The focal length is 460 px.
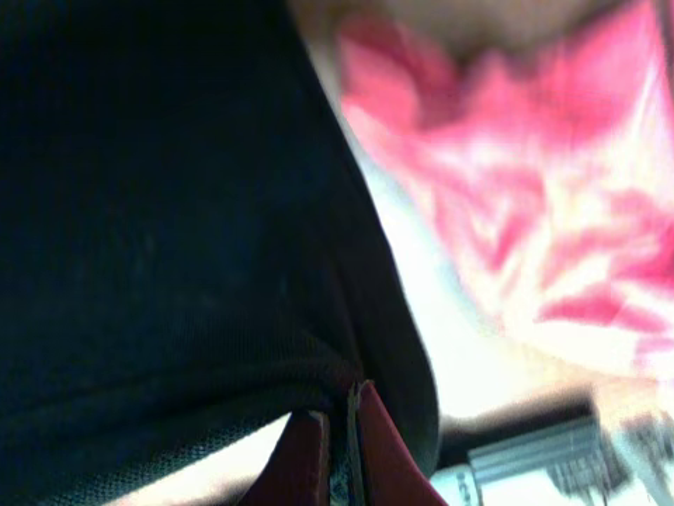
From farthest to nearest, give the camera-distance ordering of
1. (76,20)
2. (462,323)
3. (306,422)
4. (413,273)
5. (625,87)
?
(462,323)
(413,273)
(625,87)
(76,20)
(306,422)

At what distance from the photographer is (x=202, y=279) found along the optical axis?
0.653 ft

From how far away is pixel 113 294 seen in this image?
0.624 feet

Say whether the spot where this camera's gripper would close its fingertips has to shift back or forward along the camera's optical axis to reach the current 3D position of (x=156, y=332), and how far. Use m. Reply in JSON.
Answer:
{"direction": "forward", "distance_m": 0.092}

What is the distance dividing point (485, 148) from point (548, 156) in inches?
1.15

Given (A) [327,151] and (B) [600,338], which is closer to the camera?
(A) [327,151]

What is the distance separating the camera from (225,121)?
19.0cm

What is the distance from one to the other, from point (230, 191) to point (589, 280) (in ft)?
0.65

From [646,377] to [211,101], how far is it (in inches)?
14.32

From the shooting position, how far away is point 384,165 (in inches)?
8.56

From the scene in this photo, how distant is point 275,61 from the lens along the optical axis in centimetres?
18.3

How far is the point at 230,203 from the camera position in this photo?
0.20 m

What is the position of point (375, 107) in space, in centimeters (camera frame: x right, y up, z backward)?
(1.5, 5.6, -17.4)

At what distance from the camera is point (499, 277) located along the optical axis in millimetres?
234

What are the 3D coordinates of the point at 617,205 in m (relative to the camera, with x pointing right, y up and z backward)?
(0.144, 0.024, -0.232)

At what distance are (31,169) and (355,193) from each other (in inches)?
5.36

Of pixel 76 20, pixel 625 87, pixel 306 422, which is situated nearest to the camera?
pixel 306 422

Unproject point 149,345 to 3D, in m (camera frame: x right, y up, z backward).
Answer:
(-0.076, -0.038, -0.185)

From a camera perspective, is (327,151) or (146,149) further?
(327,151)

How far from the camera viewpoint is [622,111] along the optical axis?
19.1 centimetres

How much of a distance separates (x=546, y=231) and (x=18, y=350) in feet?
0.78

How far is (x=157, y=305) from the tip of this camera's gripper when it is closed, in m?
0.12

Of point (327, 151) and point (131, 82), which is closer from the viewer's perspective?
point (131, 82)

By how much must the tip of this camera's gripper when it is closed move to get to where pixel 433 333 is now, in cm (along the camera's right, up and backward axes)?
(6.1, -1.7, -19.4)

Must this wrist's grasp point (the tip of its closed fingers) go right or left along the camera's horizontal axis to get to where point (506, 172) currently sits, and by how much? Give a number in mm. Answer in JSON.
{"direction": "right", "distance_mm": 73}

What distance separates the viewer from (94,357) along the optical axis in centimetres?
18.1

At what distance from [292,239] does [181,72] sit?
0.08 meters
